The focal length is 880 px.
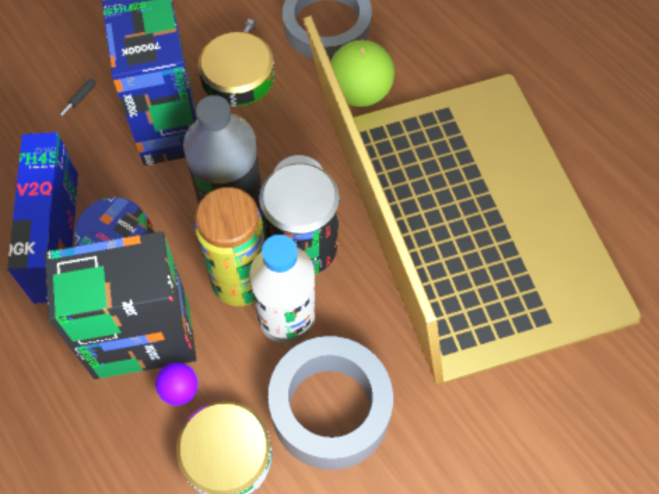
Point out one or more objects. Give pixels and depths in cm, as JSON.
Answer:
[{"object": "bottle", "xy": [283, 290], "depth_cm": 76.9}, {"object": "ball", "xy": [176, 384], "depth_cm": 81.4}]

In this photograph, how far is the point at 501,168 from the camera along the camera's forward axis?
0.946 meters

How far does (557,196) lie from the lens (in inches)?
36.69

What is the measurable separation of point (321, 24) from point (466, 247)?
33.3cm

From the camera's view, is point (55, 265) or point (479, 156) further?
point (479, 156)

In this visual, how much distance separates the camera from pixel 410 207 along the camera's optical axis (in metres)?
0.924

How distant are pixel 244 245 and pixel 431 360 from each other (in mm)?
190

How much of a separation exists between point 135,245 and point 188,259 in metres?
0.176

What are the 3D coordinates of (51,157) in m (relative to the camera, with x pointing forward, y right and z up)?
(0.863, -0.278, 0.089)

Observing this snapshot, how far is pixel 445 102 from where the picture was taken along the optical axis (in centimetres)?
98.2

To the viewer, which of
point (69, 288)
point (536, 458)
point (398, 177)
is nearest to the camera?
point (69, 288)

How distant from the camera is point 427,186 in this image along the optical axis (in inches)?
36.81

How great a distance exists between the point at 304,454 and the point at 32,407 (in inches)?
10.68

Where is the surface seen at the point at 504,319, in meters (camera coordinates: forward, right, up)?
(0.873, 0.168, -0.070)

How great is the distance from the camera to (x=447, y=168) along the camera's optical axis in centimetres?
94.5

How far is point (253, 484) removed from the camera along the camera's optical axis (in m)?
0.788

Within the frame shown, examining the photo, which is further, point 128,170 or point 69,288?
point 128,170

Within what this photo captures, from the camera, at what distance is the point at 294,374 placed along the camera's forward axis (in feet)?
2.660
